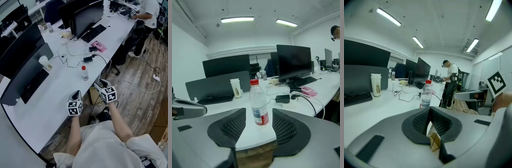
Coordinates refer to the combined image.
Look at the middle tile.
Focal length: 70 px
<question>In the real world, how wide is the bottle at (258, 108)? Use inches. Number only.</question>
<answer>2</answer>
